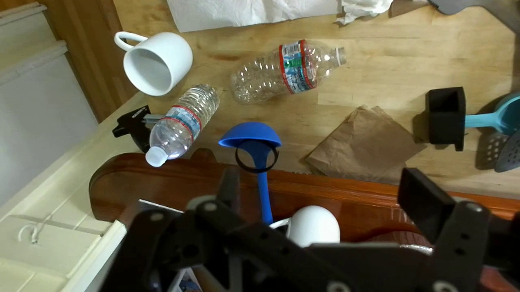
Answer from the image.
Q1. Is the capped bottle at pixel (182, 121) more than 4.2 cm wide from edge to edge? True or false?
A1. true

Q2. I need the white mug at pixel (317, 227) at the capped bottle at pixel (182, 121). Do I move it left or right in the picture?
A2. left

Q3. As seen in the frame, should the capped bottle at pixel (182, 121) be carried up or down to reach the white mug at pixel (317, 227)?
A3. down

